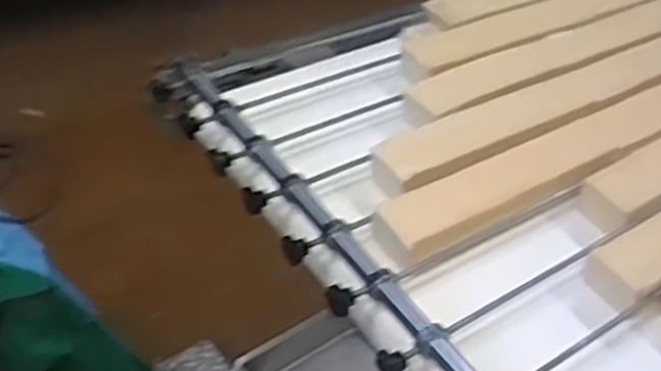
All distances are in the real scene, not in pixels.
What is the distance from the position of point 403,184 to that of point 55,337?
0.429 meters

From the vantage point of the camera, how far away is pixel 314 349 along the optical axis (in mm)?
1921

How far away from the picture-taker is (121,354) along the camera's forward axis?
0.983 meters

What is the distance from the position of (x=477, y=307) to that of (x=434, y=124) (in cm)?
33.6

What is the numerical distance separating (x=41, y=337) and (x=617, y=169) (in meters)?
0.708

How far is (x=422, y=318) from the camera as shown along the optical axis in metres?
0.771

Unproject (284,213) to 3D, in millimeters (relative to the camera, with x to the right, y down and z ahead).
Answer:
(-55, 38, 974)

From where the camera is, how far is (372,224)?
88.7 centimetres

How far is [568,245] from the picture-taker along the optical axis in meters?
0.912

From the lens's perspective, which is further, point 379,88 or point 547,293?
point 379,88

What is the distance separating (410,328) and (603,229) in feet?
1.067

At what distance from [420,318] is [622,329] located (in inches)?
9.26

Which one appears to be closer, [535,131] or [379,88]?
[535,131]

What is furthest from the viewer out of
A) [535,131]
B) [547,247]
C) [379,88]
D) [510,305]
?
[379,88]

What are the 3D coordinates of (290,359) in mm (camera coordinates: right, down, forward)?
(-104, 458, 1931)

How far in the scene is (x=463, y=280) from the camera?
0.866 m

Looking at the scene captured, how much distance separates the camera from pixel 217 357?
188.9 cm

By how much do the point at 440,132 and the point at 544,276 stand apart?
1.065 ft

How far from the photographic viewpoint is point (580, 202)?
0.923m

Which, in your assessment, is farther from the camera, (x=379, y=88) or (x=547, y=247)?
(x=379, y=88)

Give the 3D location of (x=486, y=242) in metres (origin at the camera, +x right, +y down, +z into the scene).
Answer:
(0.195, 0.071, 0.898)

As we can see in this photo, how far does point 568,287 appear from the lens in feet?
2.720

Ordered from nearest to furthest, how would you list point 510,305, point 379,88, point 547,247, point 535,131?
1. point 510,305
2. point 547,247
3. point 535,131
4. point 379,88
